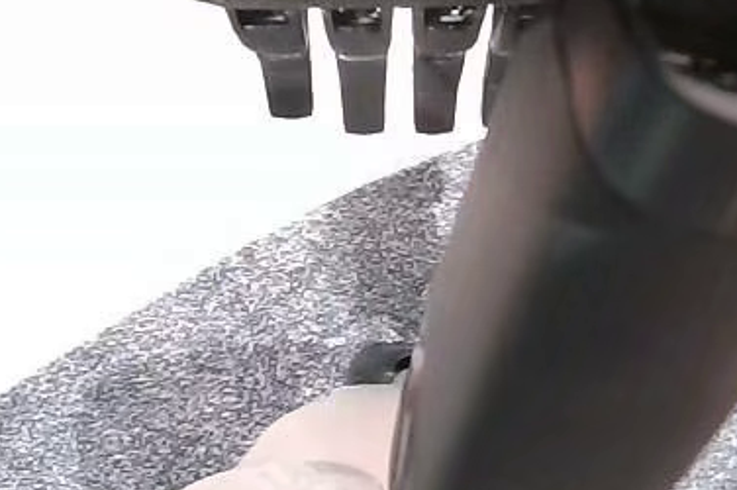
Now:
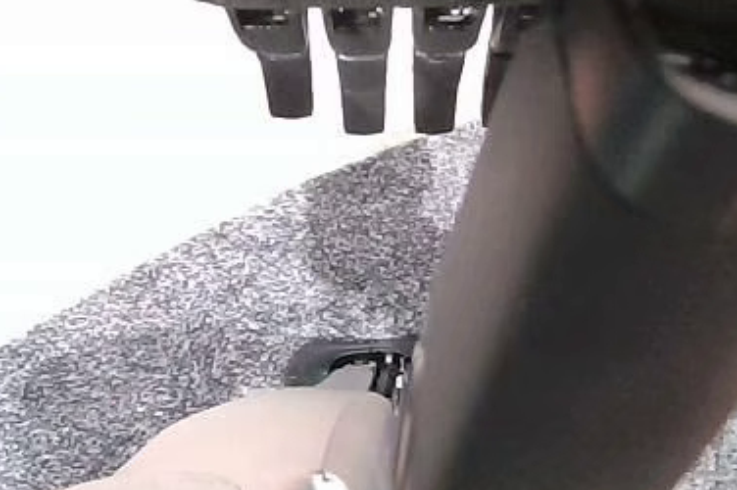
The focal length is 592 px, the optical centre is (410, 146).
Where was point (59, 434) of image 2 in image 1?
[131, 434]
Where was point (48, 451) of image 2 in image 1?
[119, 452]
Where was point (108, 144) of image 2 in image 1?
[174, 152]
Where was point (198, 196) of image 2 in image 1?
[260, 202]
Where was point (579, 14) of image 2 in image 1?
on the gripper
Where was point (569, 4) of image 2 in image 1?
on the gripper
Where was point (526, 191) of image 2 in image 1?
on the gripper
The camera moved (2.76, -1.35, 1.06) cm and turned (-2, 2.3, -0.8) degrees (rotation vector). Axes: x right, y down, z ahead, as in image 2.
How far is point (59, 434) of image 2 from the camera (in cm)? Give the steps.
Same point in image 1: (131, 434)
Lens distortion: small
Corrected for the turn = (131, 434) rotated by (2, -2.3, 0.8) degrees = (102, 410)
Disparity in x = 102 − 59 = 43 px
Pixels from centre = 102 − 410 = -308 px
Depth = (focal length × move right − pixels from centre × move ahead) / disparity = (592 × 2.76 − (-308) × 1.06) / 43 = (1633.92 − (-326.48)) / 43 = 1960.4 / 43 = 45.6 cm
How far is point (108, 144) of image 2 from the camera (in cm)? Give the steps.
Same point in image 1: (174, 152)
Lens distortion: small
Corrected for the turn = (174, 152) rotated by (2, -2.3, 0.8) degrees = (146, 128)
Disparity in x = 146 − 108 = 38 px
Pixels from centre = 146 − 410 = -264 px
Depth = (focal length × move right − pixels from centre × move ahead) / disparity = (592 × 2.76 − (-264) × 1.06) / 38 = (1633.92 − (-279.84)) / 38 = 1913.76 / 38 = 50.4 cm
